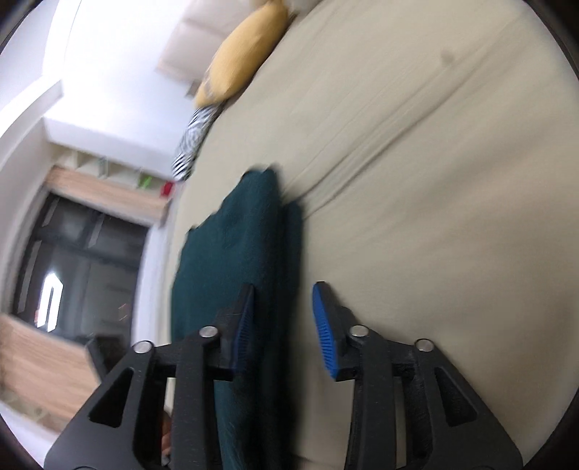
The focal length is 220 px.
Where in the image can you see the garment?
(238, 253)

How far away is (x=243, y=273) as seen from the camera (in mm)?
146

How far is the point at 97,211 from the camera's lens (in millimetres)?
2260

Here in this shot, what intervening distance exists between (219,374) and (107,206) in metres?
3.087

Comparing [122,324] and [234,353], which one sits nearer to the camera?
[234,353]

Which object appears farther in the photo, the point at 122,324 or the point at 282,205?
the point at 122,324

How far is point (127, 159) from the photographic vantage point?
193.6cm

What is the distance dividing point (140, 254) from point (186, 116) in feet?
5.861

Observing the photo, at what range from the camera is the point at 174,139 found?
1966 millimetres

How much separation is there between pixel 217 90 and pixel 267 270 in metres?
0.620

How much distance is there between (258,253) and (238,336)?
0.073 metres

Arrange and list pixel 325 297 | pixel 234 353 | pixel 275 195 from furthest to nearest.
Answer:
pixel 275 195 > pixel 325 297 > pixel 234 353

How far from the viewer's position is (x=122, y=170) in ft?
7.326

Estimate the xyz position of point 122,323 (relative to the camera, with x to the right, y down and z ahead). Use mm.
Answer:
(-1991, 1074, 2058)

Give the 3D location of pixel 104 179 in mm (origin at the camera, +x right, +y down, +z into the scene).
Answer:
(-2342, -738, 2133)

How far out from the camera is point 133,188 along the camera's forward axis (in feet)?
7.745

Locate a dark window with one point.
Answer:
[72, 271]

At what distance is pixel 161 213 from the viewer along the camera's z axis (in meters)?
2.508

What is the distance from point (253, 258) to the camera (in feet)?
0.474
